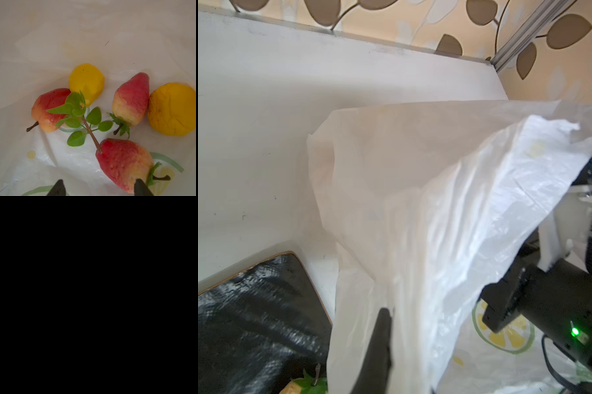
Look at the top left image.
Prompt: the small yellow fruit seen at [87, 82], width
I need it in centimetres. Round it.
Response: I'd put it at 6 centimetres.

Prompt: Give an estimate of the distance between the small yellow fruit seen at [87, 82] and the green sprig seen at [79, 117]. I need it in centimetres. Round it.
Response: My estimate is 5 centimetres.

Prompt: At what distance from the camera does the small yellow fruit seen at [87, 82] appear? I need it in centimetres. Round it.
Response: Approximately 21 centimetres.

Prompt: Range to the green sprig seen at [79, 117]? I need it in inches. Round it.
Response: Around 8 inches.

